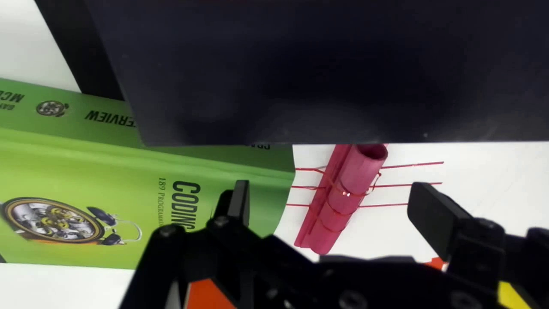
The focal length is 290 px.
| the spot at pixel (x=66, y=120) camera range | 176 mm |
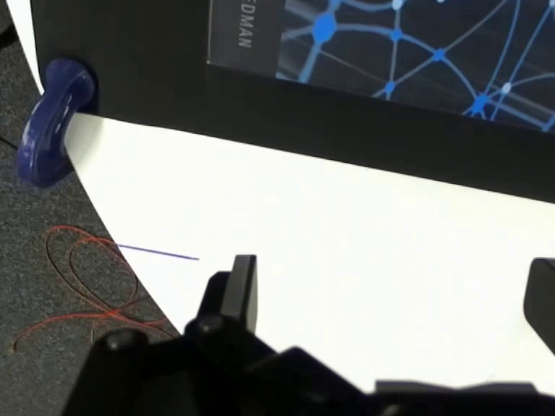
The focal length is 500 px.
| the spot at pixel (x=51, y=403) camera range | 1836 mm |
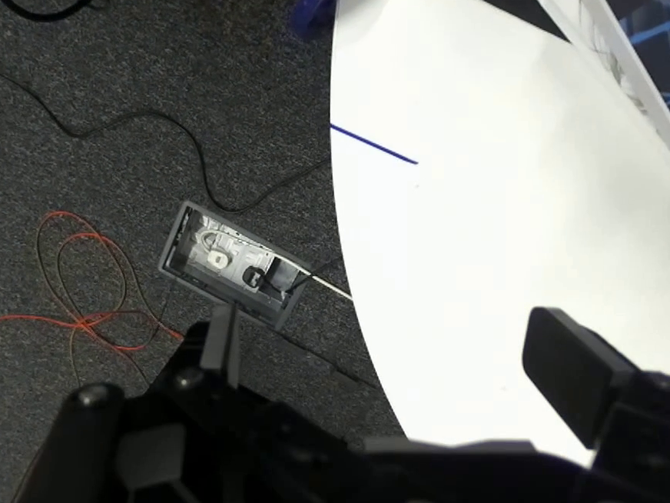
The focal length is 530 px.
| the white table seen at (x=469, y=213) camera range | 379 mm |
